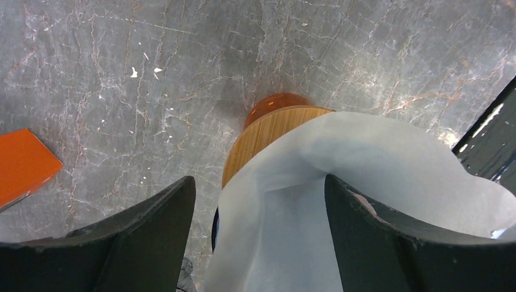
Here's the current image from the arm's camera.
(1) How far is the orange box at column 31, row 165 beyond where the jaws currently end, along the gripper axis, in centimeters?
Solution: Approx. 7.5 cm.
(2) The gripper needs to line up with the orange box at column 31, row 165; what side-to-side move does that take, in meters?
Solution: Left 0.232 m.
